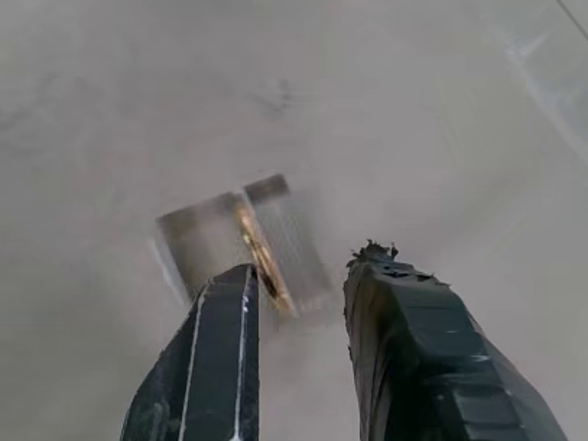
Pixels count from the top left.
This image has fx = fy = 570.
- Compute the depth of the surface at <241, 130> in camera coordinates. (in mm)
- About 131 mm.
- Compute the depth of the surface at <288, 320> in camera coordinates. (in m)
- Roughly 0.119 m.
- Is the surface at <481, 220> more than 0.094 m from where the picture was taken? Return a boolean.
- true
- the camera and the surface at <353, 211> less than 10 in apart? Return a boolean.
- true
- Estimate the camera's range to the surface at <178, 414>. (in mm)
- I'd estimate 63 mm.
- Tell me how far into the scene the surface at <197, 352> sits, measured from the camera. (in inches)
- Looks like 2.8 in.
